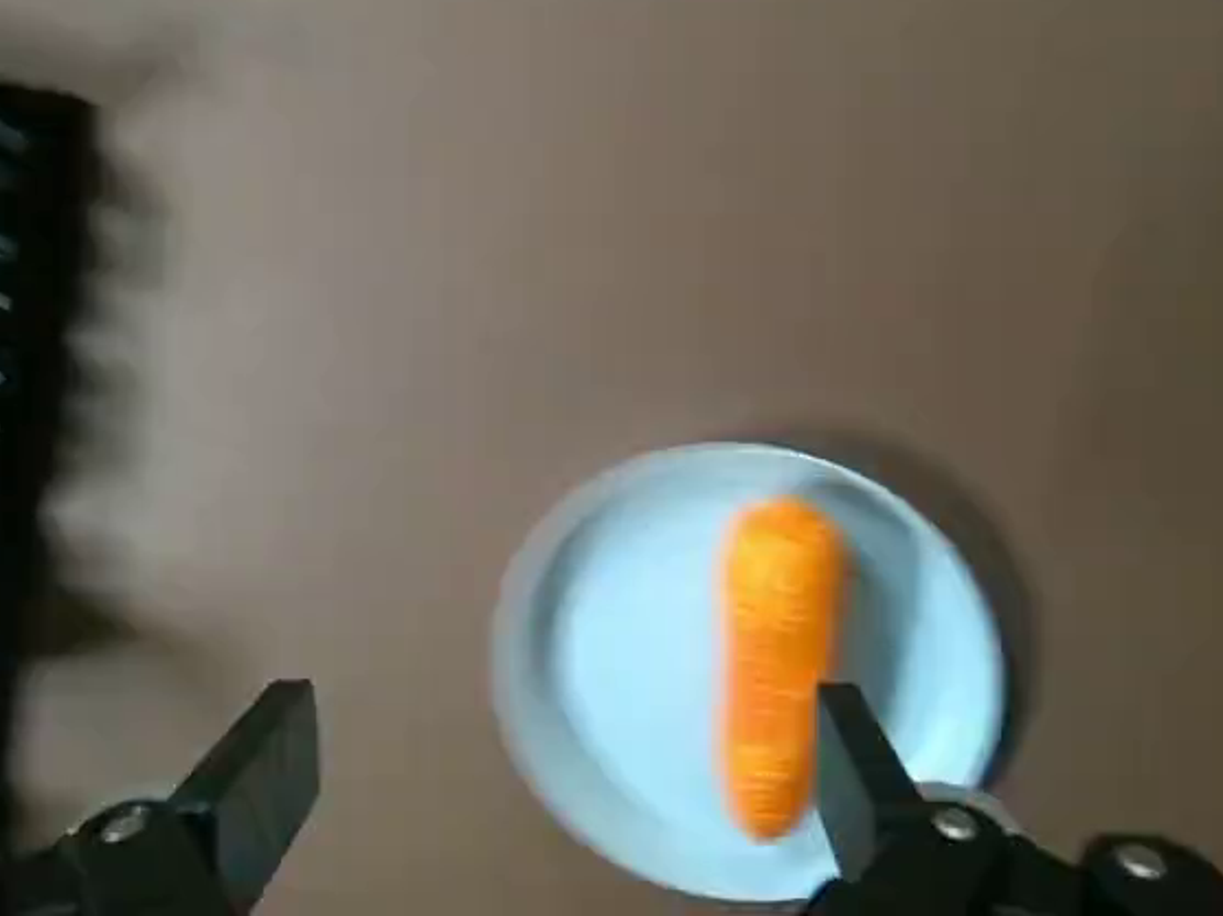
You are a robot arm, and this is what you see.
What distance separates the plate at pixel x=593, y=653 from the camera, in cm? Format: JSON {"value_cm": 34.3}
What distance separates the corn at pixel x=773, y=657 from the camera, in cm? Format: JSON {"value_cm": 29.2}
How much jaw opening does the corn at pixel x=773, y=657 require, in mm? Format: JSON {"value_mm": 38}
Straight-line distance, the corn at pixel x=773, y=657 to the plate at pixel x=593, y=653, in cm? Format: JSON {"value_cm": 8.3}
